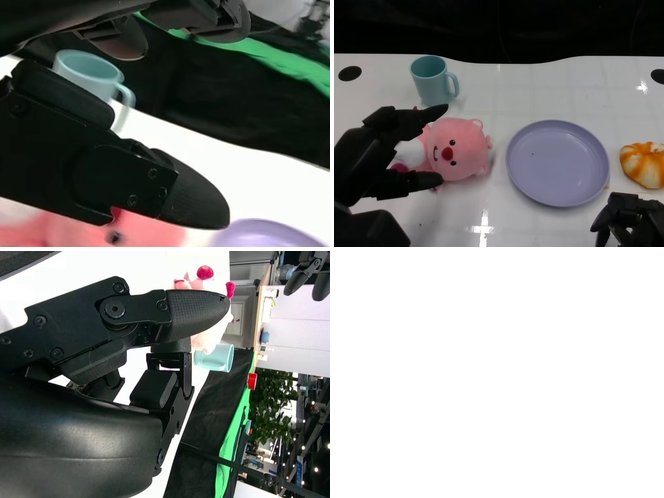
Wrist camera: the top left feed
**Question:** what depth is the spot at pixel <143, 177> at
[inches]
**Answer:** I'd estimate 4.0 inches.

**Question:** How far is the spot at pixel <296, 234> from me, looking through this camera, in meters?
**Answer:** It's 0.432 meters away.

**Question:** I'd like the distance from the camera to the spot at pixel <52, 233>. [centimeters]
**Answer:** The depth is 27.2 centimeters.

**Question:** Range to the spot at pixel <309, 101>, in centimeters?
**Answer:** Looks like 90.9 centimeters.

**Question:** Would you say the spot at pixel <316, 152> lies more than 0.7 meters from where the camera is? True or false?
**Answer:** True

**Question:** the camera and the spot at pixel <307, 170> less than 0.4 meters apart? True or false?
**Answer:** False

